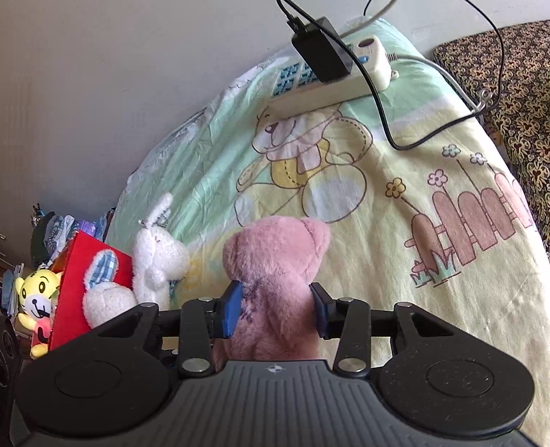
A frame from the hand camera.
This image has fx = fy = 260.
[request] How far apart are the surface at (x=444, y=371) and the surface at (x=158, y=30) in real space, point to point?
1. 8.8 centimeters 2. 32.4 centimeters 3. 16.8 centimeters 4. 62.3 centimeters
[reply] 4.
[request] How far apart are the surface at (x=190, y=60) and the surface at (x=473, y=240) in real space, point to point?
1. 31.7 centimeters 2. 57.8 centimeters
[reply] 2.
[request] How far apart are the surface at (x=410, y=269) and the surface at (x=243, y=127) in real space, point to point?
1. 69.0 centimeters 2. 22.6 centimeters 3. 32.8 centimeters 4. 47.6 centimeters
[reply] 3.
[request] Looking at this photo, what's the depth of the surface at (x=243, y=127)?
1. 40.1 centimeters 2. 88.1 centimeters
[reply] 1.
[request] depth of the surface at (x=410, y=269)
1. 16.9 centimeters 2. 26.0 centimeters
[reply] 1.
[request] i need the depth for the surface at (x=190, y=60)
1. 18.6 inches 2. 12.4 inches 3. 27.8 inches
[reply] 1.
